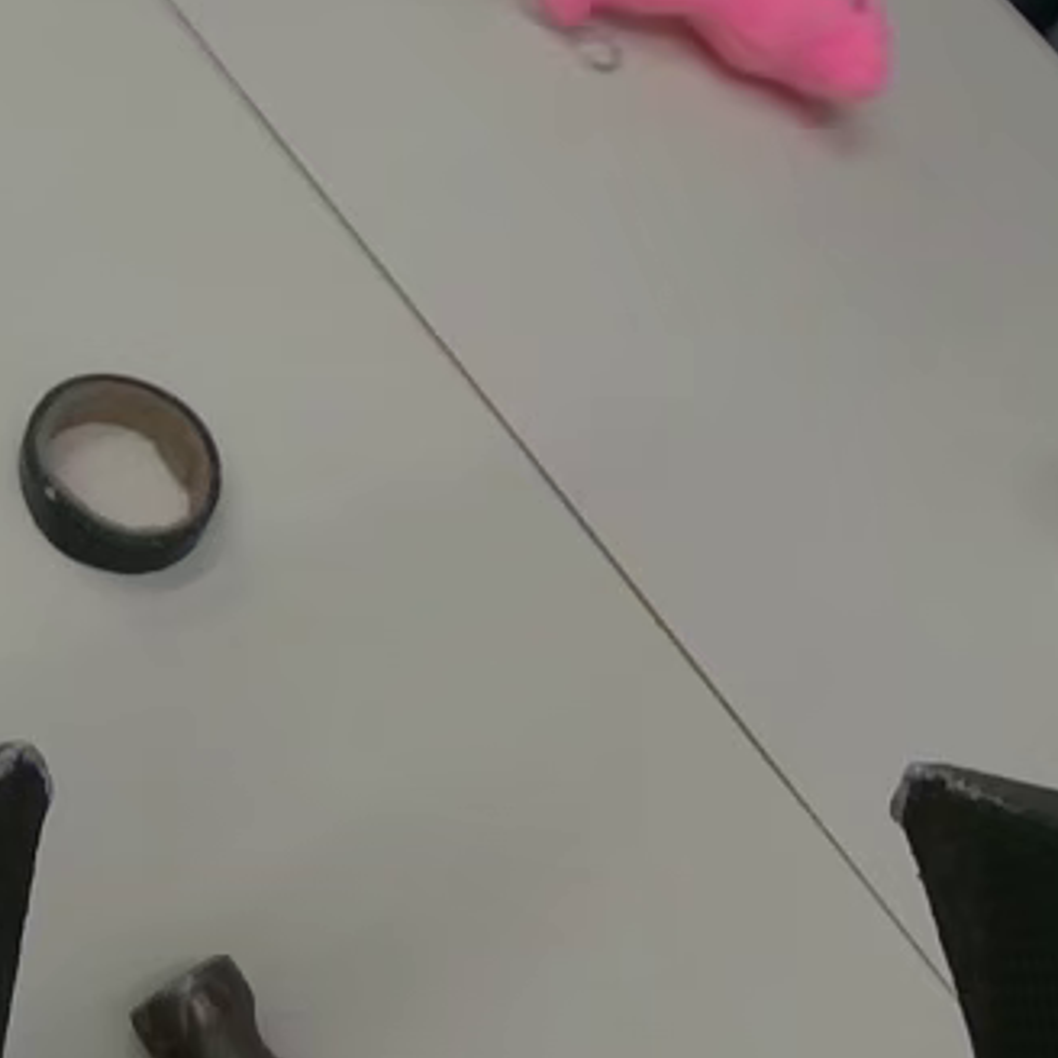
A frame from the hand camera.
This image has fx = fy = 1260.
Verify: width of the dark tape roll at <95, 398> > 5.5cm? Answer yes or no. No
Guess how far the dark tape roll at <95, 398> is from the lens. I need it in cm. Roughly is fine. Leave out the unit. 27
